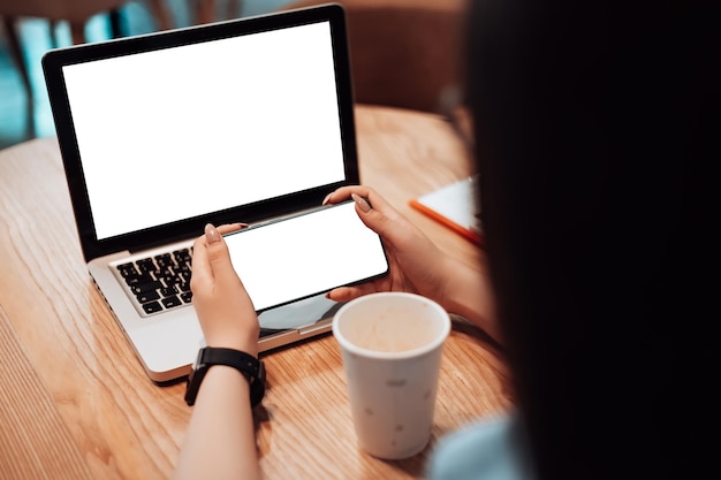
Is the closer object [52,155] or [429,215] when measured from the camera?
[429,215]

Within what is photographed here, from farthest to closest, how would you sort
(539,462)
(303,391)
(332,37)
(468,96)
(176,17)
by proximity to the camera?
(176,17)
(332,37)
(303,391)
(539,462)
(468,96)

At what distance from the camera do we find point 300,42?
967 millimetres

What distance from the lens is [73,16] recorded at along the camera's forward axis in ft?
8.48

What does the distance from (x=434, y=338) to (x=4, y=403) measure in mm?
439

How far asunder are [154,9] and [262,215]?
2.42 metres

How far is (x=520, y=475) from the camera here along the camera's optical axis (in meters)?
0.55

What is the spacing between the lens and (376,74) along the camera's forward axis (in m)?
1.66

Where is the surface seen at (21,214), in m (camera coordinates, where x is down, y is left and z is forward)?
(-0.04, 0.48, 1.12)

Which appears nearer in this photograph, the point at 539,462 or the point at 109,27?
the point at 539,462

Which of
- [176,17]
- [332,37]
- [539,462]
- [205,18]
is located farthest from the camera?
[176,17]

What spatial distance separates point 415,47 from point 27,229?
87cm

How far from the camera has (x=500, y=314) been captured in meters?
0.40

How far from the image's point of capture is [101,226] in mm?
931

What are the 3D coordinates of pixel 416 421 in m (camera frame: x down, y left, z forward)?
(0.15, -0.05, 0.67)

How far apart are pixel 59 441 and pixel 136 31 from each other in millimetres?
3056

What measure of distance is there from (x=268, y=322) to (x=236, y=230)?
4.2 inches

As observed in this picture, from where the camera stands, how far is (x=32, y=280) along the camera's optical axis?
98 centimetres

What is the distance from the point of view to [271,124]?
3.23ft

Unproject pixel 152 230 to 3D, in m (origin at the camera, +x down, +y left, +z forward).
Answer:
(-0.01, 0.25, 0.96)

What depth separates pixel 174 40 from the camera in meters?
0.91

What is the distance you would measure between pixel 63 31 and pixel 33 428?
3308 millimetres

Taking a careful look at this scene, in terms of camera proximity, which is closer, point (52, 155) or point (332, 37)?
point (332, 37)
